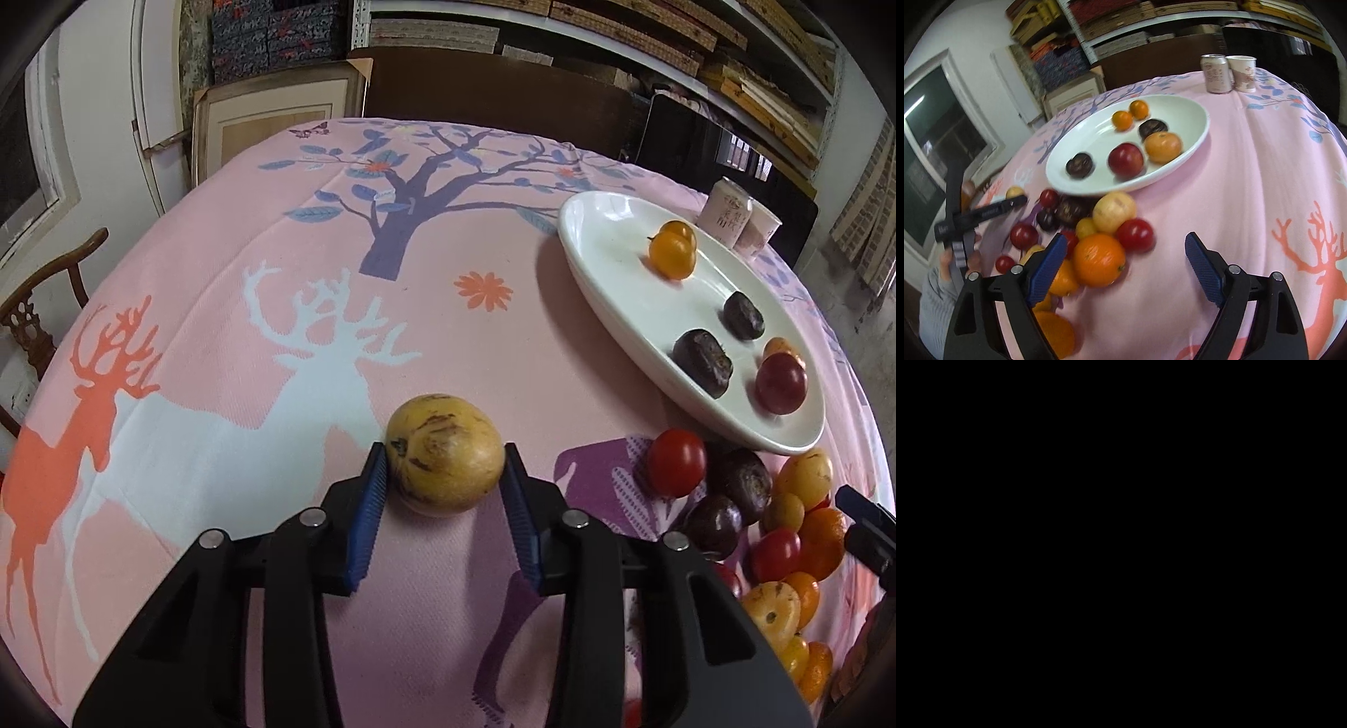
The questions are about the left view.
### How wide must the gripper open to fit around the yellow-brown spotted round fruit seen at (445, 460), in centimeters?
About 3.6 cm.

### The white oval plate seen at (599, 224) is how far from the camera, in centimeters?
Somewhere near 23.6 cm.

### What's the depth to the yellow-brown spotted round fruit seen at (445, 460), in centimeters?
9.5 cm.

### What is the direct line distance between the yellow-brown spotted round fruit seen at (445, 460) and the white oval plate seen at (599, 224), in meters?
About 0.234 m.

